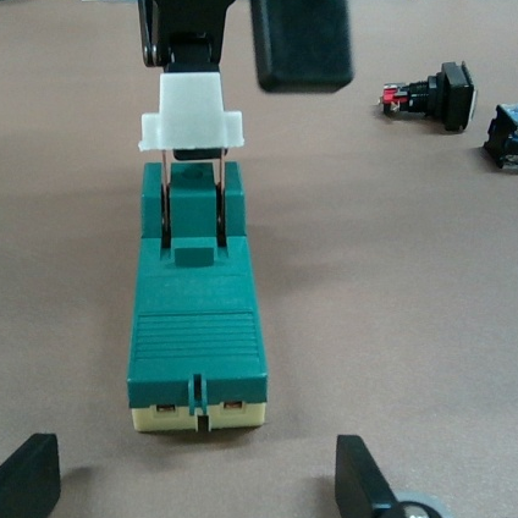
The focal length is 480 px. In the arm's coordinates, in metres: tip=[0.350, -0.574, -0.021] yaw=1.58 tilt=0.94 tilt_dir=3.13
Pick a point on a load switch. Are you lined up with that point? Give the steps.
Load switch: pixel (198, 326)
Spot straight below the gripper: (197, 461)
Gap right in the image ≈ 0.001 m
Gap up in the image ≈ 0.024 m
Image right, in the arm's axes = (cos(yaw), sin(yaw)) = (cos(1.58), sin(1.58)) = (-0.009, 1.000)
Image up, in the arm's axes = (-sin(yaw), cos(yaw)) = (-1.000, -0.009)
Move = gap right * image right + gap up * image up = 0.001 * (-0.009, 1.000) + 0.024 * (-1.000, -0.009) = (-0.024, 0.001) m
New position = tip + move = (0.350, -0.574) + (-0.024, 0.001) = (0.326, -0.573) m
Distance to move = sqrt((-0.024)^2 + 0.001^2) = 0.024 m
Lined up (within 0.02 m)? 0.024 >= 0.02, so no
